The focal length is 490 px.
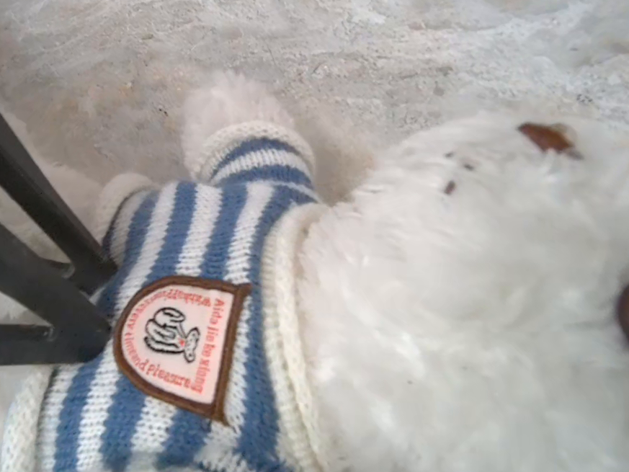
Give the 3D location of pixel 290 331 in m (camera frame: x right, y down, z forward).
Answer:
(-0.007, 0.023, 0.124)

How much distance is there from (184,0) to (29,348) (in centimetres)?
28.0

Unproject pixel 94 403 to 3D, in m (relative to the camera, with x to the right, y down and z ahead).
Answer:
(-0.059, 0.043, 0.121)

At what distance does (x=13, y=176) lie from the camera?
12.6 cm

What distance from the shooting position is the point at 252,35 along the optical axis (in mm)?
302

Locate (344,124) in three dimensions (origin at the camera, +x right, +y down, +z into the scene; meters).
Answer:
(0.012, -0.053, 0.262)

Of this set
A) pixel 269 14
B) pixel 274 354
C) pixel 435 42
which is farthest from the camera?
pixel 269 14

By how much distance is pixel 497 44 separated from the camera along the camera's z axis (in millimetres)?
273

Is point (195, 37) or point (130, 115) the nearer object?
point (130, 115)

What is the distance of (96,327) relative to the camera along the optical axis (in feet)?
0.41

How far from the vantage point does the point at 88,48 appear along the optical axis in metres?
0.32

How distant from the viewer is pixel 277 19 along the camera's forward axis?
306 millimetres

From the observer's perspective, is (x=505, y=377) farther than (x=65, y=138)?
No

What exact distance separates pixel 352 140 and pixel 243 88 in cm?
7.2

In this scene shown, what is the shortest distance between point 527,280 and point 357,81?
0.19 metres

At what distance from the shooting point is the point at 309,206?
15.1cm

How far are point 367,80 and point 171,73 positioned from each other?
0.397 feet

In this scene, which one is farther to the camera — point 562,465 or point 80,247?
point 80,247

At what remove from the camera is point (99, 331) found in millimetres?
126

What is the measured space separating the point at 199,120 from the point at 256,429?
12.5 centimetres

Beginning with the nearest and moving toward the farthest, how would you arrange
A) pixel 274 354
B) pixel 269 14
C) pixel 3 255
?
pixel 3 255
pixel 274 354
pixel 269 14

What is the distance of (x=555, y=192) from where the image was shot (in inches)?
4.45
